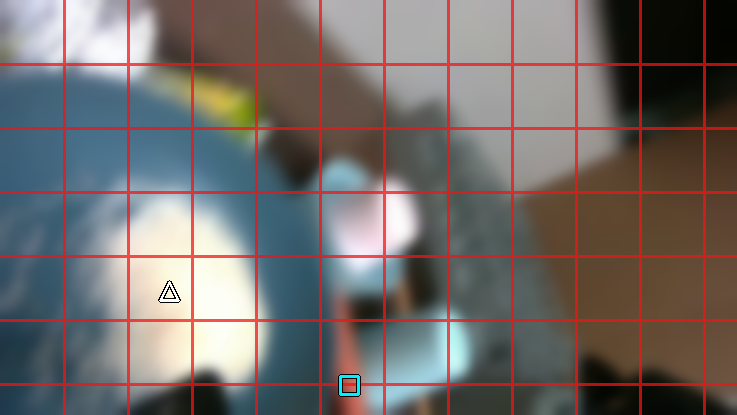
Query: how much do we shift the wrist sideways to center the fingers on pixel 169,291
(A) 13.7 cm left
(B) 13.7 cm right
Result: A
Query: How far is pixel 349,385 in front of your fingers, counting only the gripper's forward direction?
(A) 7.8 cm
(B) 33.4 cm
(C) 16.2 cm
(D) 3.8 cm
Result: C
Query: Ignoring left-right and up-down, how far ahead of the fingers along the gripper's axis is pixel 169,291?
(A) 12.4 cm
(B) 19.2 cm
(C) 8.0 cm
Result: A
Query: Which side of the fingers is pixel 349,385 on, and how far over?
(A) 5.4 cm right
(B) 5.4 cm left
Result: B
